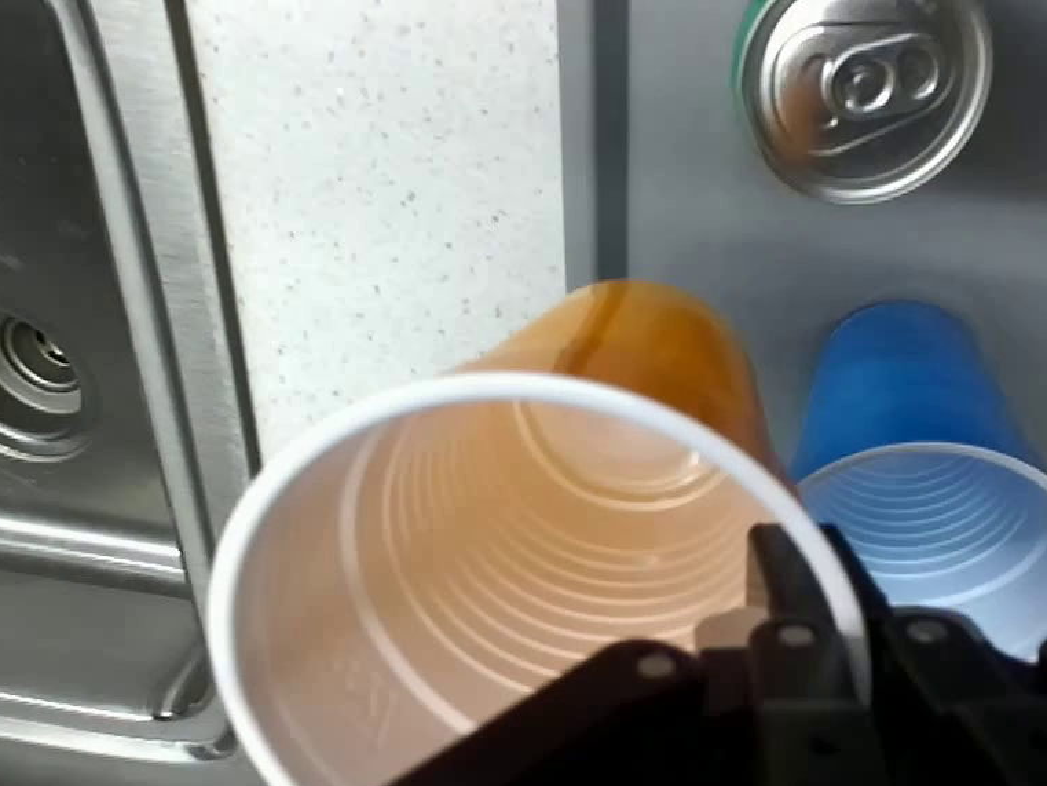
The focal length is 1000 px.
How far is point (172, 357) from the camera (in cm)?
42.0
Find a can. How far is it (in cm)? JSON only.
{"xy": [863, 73], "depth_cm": 21.7}
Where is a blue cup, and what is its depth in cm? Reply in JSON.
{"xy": [900, 445], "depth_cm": 25.2}
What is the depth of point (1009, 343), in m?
0.359
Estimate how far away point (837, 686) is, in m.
0.113
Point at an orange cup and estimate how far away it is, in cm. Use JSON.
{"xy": [495, 525], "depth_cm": 22.4}
